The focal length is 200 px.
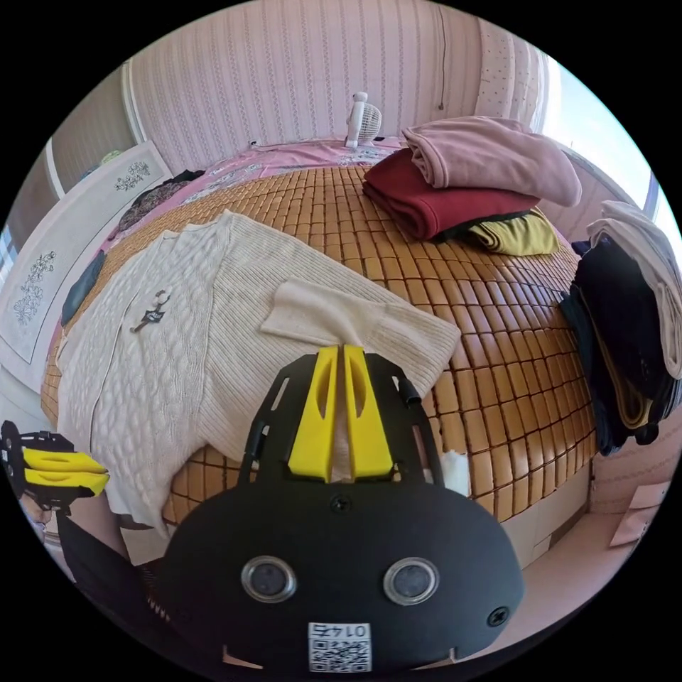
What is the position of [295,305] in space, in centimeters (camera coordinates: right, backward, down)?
(-4.6, -19.0, -4.1)

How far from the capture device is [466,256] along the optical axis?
0.796 ft

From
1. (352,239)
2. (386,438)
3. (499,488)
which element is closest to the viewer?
(386,438)

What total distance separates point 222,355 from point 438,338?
8.08 inches

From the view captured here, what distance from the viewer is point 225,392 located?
155mm

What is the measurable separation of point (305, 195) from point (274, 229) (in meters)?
0.17

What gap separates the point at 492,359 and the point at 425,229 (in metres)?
0.18

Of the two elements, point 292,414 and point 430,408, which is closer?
point 292,414

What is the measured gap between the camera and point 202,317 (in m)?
0.20

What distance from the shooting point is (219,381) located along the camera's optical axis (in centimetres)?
16.0

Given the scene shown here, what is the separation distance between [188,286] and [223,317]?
111 mm

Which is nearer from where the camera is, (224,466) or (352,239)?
(224,466)

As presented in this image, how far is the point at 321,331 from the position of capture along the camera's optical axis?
0.18m

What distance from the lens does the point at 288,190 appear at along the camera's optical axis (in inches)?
15.09

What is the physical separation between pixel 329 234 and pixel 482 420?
305mm

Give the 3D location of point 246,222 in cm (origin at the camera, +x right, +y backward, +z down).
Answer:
(-17.6, -30.0, -22.9)

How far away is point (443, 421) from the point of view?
0.492ft

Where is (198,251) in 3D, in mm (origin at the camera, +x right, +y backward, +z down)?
(-255, -276, -169)

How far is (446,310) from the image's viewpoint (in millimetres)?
200

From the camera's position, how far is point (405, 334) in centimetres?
17.5

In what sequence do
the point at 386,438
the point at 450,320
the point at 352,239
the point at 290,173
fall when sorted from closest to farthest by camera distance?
the point at 386,438 → the point at 450,320 → the point at 352,239 → the point at 290,173

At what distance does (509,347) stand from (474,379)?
6.8cm
